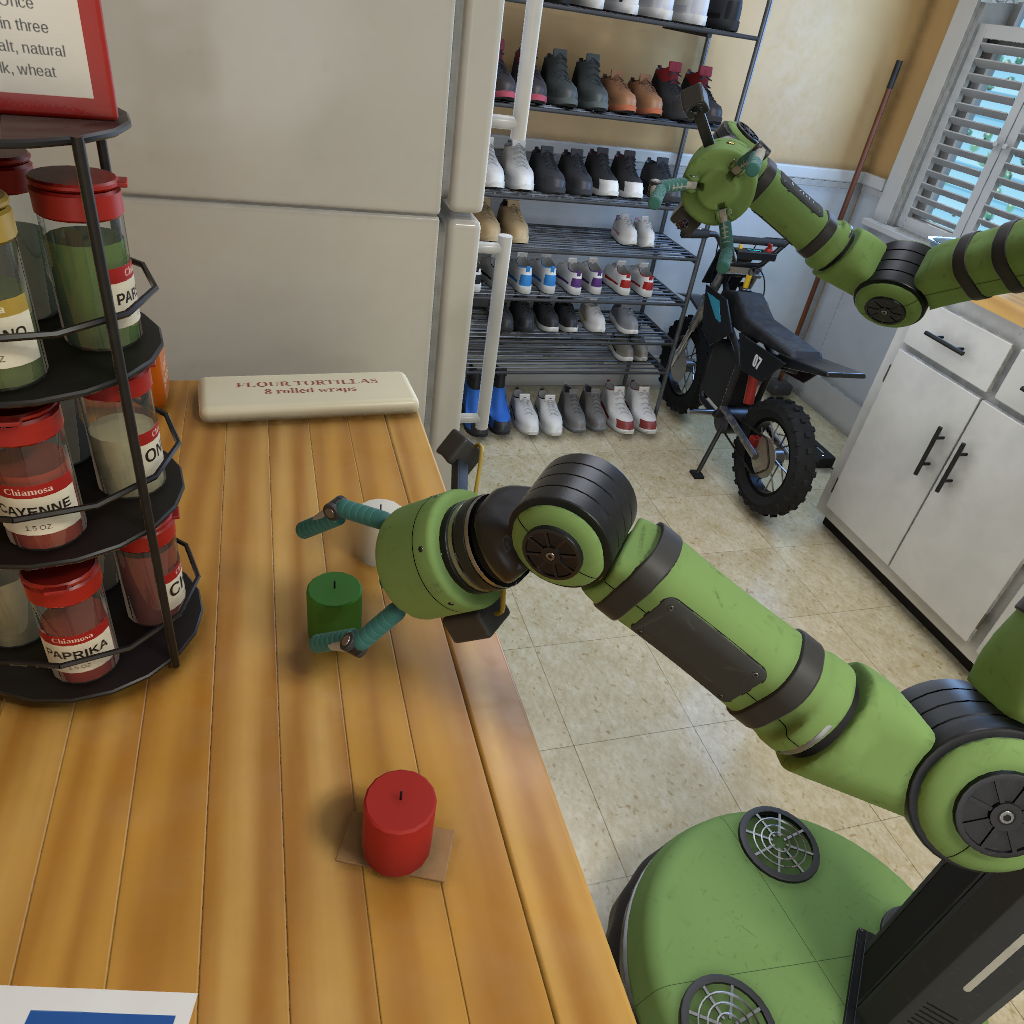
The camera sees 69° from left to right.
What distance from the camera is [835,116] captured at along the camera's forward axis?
2.810m

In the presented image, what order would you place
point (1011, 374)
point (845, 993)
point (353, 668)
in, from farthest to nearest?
point (1011, 374)
point (845, 993)
point (353, 668)

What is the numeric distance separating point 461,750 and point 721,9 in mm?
2467

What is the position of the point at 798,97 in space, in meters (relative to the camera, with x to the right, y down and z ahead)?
(1.061, -1.535, 2.729)

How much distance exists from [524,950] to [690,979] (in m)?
0.792

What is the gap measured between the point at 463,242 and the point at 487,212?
146.8cm

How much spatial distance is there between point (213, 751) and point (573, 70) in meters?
2.589

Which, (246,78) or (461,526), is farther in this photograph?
(246,78)

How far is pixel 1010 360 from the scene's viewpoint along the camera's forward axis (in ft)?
5.944

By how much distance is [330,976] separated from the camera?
1.344 feet

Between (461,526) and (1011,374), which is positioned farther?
(1011,374)

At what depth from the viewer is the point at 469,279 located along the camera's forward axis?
1.118 metres

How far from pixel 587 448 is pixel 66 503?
2.383m

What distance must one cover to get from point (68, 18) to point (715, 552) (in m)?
2.182

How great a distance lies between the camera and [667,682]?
6.067 ft

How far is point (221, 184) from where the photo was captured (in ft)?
3.127

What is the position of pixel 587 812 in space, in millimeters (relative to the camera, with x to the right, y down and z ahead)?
(156, 621, 1524)

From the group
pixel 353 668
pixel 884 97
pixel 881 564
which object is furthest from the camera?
pixel 884 97

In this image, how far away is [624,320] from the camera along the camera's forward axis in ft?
9.143

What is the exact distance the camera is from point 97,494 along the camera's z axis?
0.511 m

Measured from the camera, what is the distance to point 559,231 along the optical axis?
2.678m

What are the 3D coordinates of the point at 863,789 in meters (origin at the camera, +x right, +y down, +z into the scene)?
(0.202, 0.160, 0.424)

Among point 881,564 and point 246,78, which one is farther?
point 881,564
